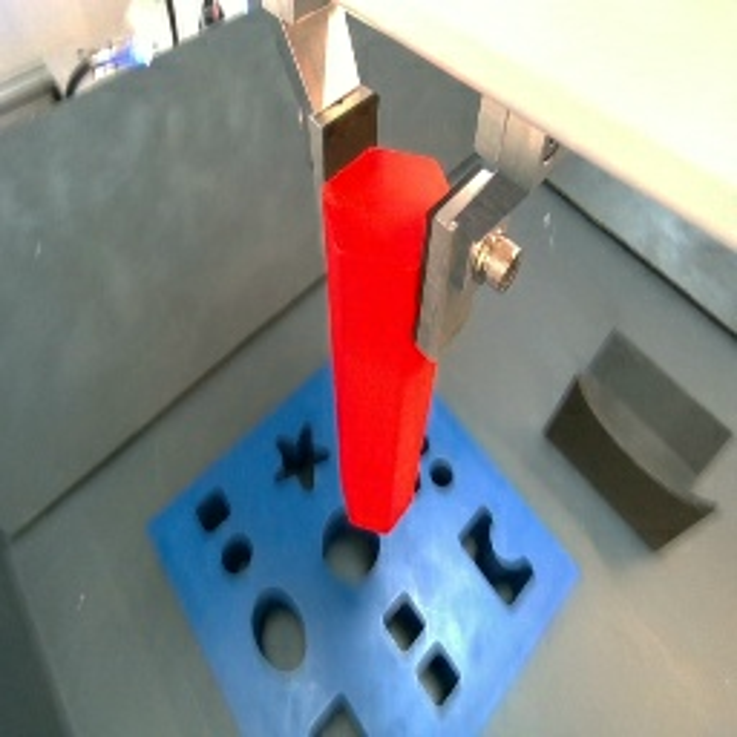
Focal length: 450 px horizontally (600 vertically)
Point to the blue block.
(231, 577)
